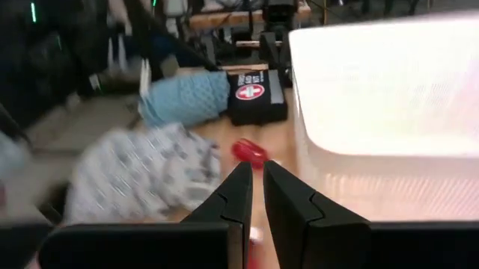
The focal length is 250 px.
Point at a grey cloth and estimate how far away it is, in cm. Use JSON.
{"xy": [147, 172], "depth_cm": 35.0}
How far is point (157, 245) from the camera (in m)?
0.04
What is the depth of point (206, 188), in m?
0.38
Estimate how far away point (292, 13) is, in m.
0.47
